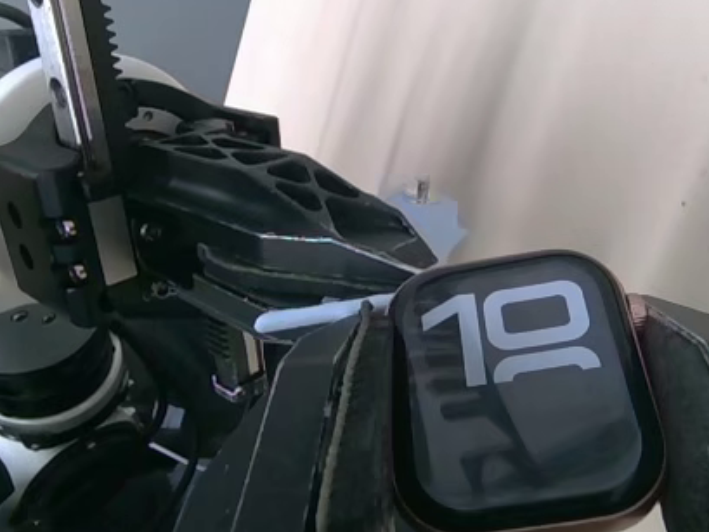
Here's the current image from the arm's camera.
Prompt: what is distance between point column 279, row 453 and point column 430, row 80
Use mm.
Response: approx. 254mm

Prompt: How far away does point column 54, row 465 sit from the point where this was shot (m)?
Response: approx. 0.315m

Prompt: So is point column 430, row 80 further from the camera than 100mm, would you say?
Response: yep

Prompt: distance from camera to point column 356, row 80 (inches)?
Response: approx. 14.9in

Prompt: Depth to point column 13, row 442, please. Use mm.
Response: approx. 313mm

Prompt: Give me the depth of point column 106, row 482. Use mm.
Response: approx. 321mm

